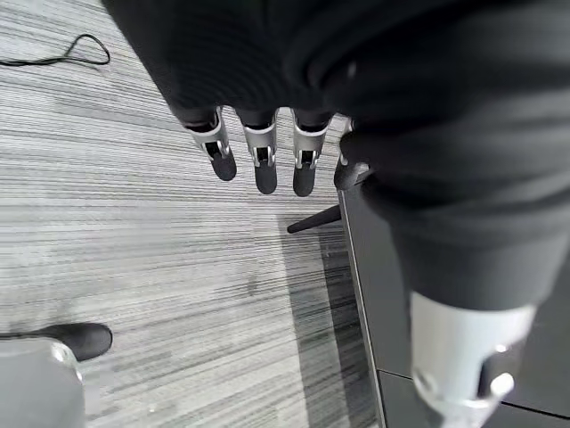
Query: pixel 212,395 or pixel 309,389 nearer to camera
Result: Pixel 212,395
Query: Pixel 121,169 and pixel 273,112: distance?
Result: ~0.551m
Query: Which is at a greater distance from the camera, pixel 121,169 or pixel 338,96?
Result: Pixel 121,169
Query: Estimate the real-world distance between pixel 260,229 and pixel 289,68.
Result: ~0.648m
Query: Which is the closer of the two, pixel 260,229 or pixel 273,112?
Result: Pixel 273,112
